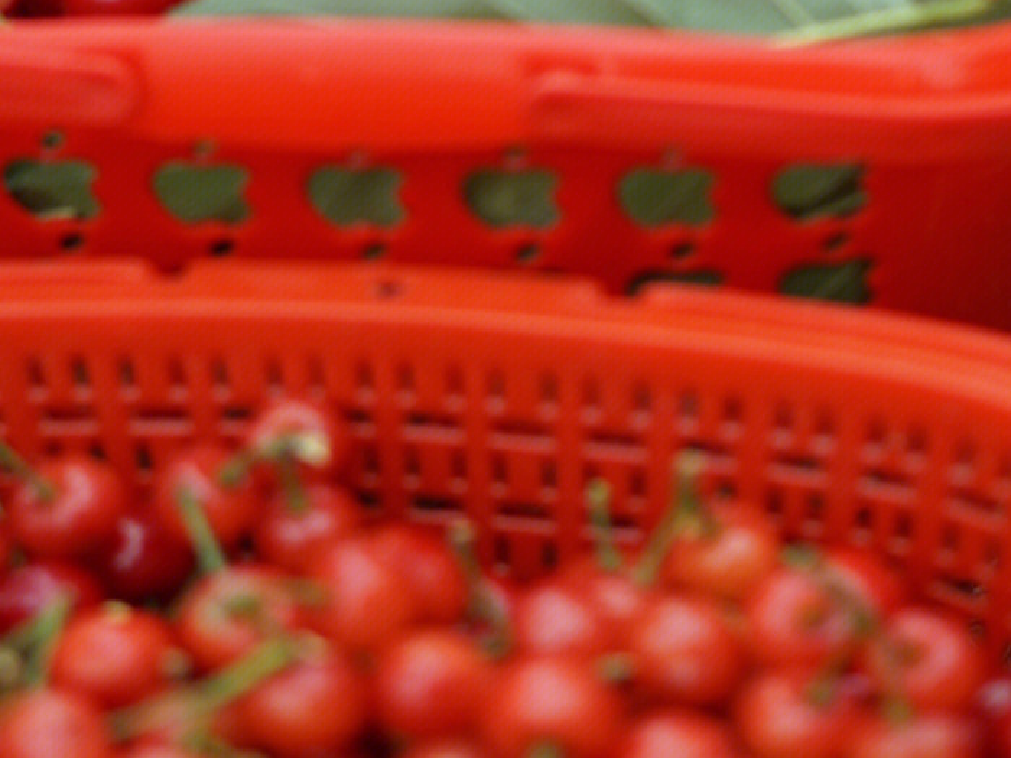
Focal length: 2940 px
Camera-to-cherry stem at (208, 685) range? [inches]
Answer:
about 15.7 inches
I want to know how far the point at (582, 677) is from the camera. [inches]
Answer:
about 15.8 inches
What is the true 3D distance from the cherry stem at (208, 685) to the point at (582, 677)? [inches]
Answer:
about 2.0 inches
